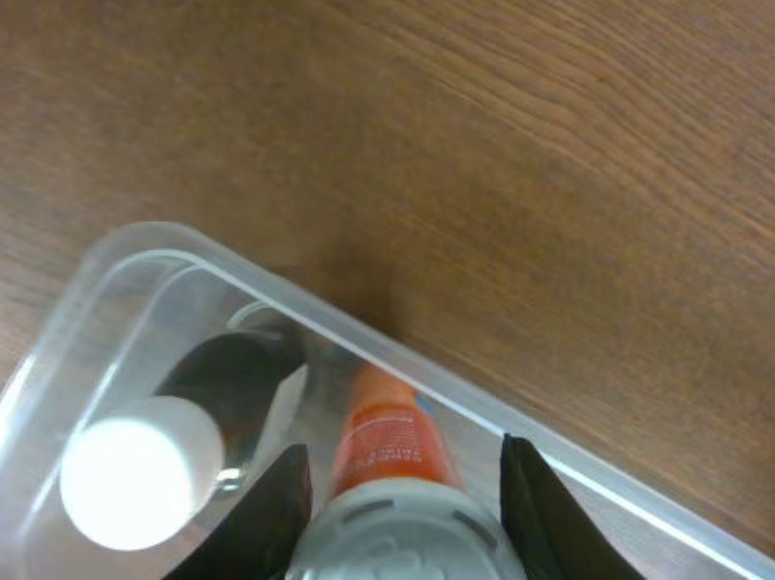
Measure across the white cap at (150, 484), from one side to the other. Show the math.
Actual span ≈ 2.8 cm
Opposite edges: (110, 416), (177, 530)
Span in pixels = √((177 - 110)² + (530 - 416)²) = 132 px
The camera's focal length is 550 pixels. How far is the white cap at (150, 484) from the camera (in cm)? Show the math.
Distance from the camera = focal length × actual span / span in pixels = 550 × 2.8 / 132 = 11.7 cm
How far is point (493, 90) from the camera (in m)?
0.23
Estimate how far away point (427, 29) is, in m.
0.23
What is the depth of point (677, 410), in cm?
23.1
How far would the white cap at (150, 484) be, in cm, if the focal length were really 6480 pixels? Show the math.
Distance from the camera = focal length × actual span / span in pixels = 6480 × 2.8 / 132 = 137.5 cm
